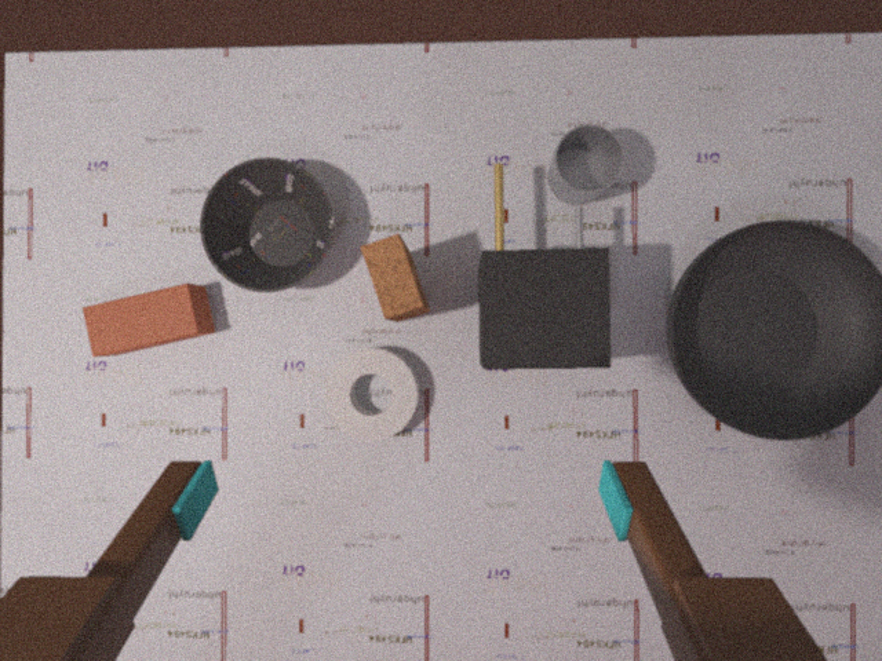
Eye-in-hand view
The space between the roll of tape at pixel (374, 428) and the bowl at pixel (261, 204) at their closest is 6.3 cm.
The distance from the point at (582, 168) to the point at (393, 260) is 17.4 cm.
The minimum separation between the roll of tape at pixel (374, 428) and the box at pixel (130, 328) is 10.1 cm.
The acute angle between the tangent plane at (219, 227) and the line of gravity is 33°.
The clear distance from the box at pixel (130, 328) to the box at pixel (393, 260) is 13.9 cm.
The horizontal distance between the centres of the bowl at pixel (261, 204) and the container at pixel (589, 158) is 23.5 cm.
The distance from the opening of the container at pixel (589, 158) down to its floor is 3.8 cm.
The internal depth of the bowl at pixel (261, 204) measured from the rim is 3.2 cm.
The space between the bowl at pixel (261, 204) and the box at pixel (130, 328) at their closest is 2.6 cm.
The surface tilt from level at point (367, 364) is 0°.
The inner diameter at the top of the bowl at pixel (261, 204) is 9.4 cm.
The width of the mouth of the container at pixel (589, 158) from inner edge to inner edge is 4.6 cm.
